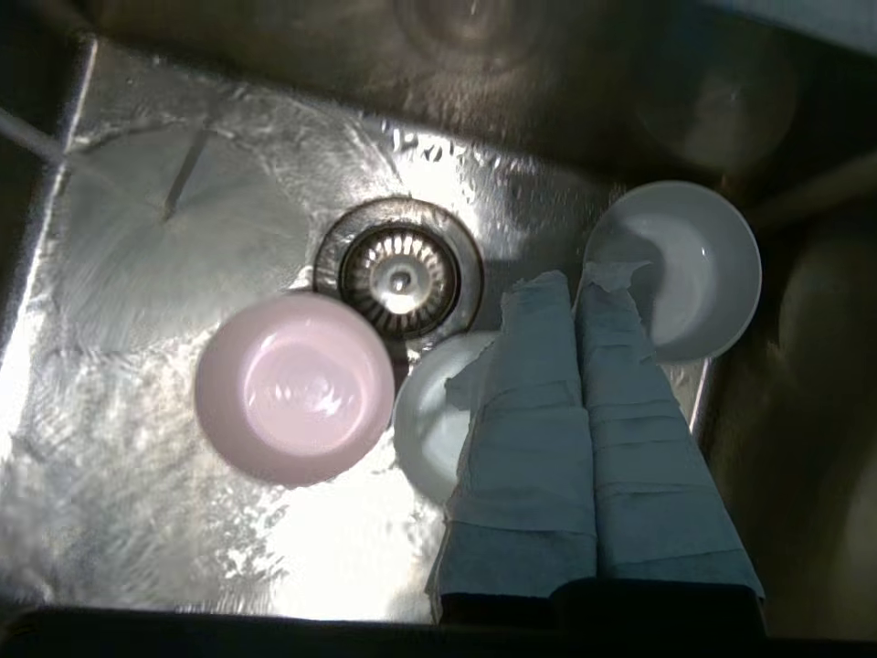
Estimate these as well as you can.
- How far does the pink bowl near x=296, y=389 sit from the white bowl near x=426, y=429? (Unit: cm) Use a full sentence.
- As the crow flies, the white bowl near x=426, y=429 to the pink bowl near x=296, y=389 is 9 centimeters.
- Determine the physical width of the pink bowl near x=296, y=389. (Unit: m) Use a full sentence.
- The real width of the pink bowl near x=296, y=389 is roughly 0.13 meters.
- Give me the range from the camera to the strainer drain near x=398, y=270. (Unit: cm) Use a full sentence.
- The strainer drain near x=398, y=270 lies at roughly 42 centimeters from the camera.
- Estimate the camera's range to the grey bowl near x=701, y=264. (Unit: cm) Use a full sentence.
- The grey bowl near x=701, y=264 appears at a camera distance of 43 centimeters.
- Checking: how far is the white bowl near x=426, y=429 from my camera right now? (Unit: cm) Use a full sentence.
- In this image, the depth of the white bowl near x=426, y=429 is roughly 41 centimeters.
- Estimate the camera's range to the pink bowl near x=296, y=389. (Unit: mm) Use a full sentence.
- In this image, the depth of the pink bowl near x=296, y=389 is roughly 405 millimeters.
